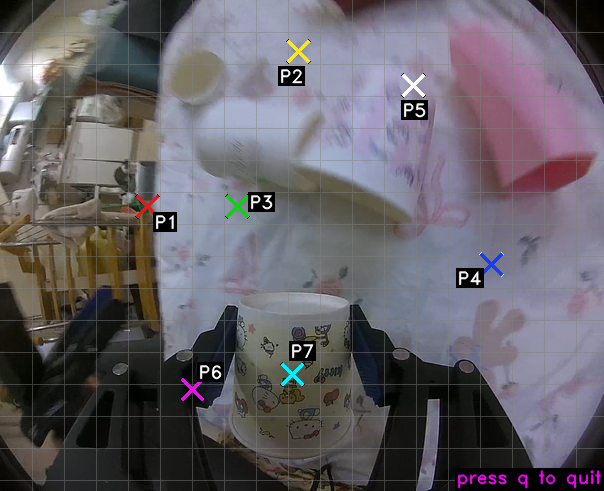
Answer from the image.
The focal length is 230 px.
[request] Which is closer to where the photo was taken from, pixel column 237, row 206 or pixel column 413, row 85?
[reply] It looks like pixel column 413, row 85 is nearer.
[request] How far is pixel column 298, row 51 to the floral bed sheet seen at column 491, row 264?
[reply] Around 24.5 cm, point to point.
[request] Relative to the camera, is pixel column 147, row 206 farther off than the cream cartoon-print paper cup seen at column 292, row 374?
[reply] Yes.
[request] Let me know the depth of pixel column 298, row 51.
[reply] It's 16.8 cm away.
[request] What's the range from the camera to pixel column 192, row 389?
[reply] Roughly 6.5 cm from the viewpoint.
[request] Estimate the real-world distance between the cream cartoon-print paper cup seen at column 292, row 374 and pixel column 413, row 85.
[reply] About 14.4 cm apart.
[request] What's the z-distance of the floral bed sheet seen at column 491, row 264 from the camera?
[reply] The camera is 10.0 cm from the floral bed sheet seen at column 491, row 264.
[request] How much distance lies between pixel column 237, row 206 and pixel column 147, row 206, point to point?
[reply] Estimated: 178.6 cm.
